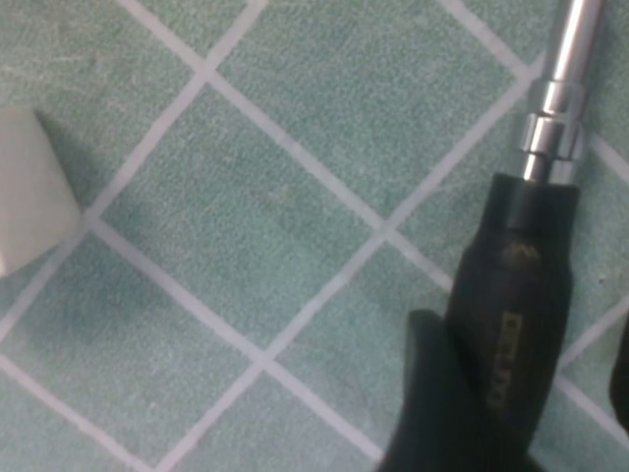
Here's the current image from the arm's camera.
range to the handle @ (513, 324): 10.3 cm
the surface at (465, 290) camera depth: 10.9 cm
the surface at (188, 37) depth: 11.4 cm
